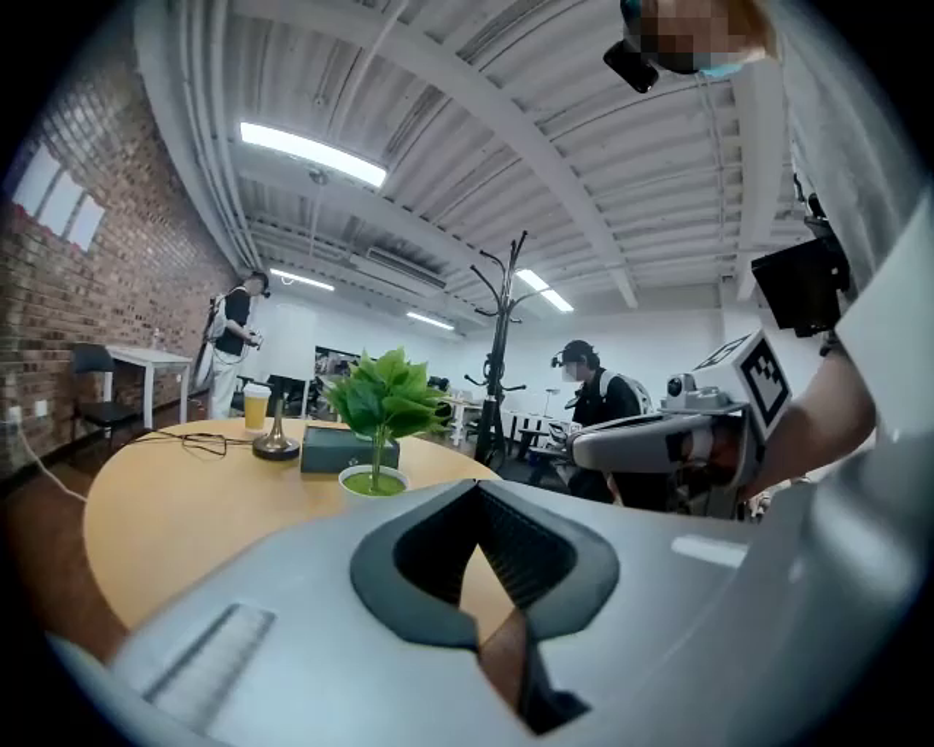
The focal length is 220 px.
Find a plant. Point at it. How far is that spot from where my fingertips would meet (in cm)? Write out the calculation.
Where the fingertips would meet: pixel (487, 473), depth: about 11.0 cm
Plant: pixel (381, 397), depth: about 28.1 cm
Forward = object depth - fingertip depth = 28.1 - 11.0 = 17.1 cm
Right of the fingertips: about -13.0 cm
Down from the fingertips: about -1.9 cm
Distance = sqrt(forward^2 + right^2 + down^2) = sqrt(17.1^2 + (-13.0)^2 + (-1.9)^2) = 21.6 cm
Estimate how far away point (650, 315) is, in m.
2.83
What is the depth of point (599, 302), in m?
3.45
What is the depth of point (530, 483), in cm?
109.4
